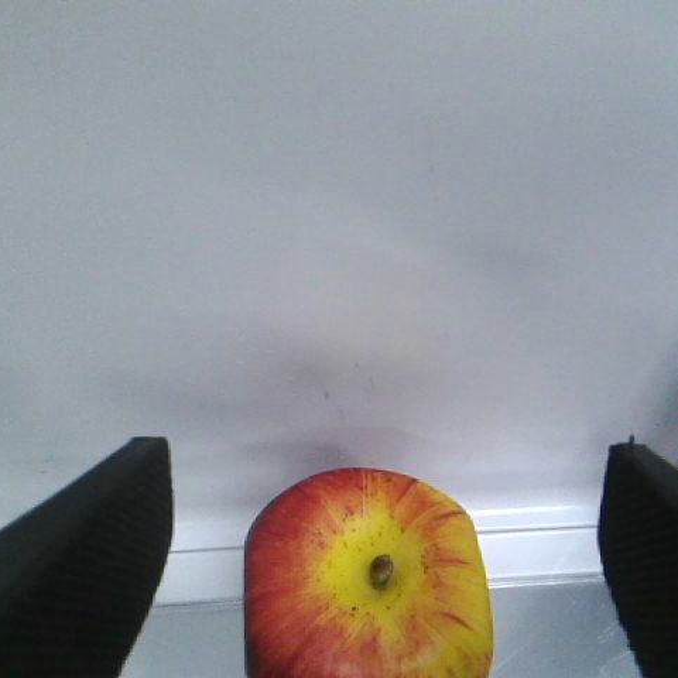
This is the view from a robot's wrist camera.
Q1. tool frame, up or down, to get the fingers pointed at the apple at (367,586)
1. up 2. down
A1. 2

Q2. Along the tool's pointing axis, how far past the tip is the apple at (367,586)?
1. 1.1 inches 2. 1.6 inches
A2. 2

